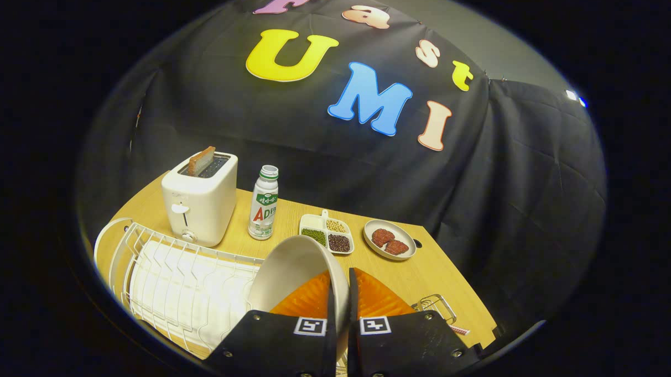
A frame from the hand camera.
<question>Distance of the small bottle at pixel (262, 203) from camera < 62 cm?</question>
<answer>Yes.</answer>
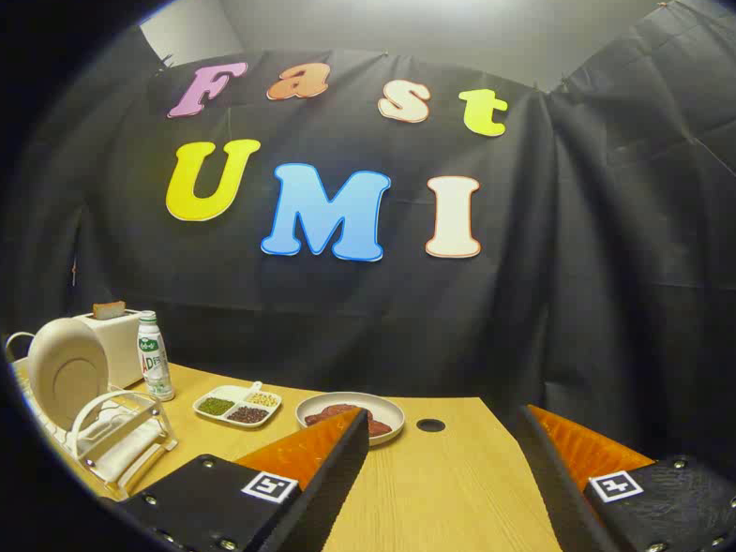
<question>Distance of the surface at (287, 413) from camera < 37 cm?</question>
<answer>No.</answer>
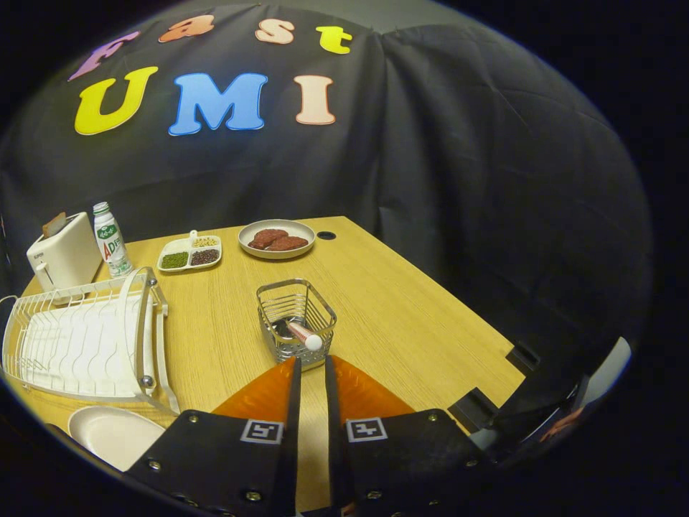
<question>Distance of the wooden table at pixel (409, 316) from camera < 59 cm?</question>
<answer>Yes.</answer>
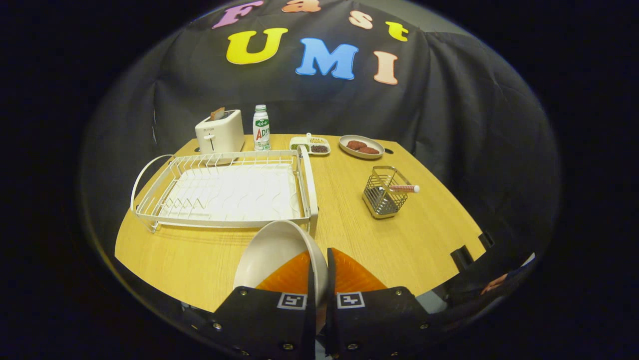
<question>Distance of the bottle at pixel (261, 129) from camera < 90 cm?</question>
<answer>Yes.</answer>
